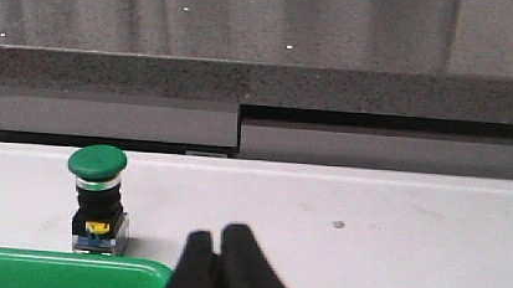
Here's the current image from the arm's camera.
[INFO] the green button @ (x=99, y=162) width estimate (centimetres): 4
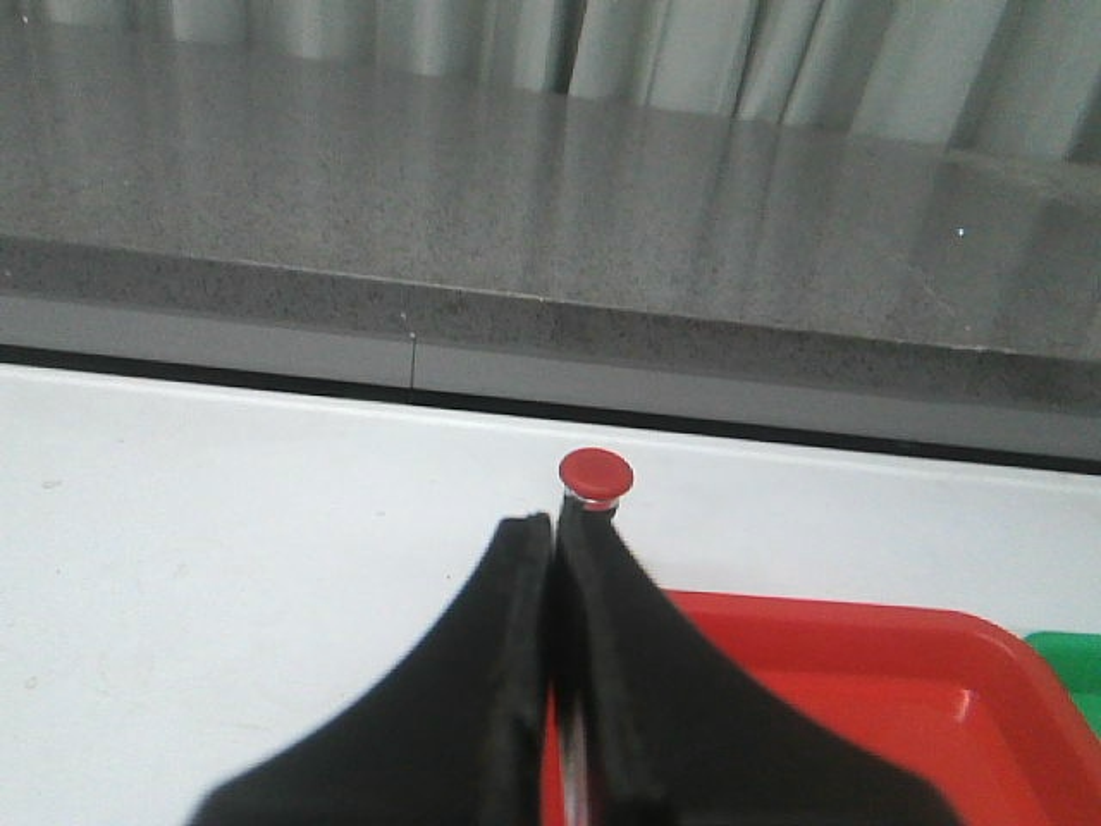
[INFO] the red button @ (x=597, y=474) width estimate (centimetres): 4
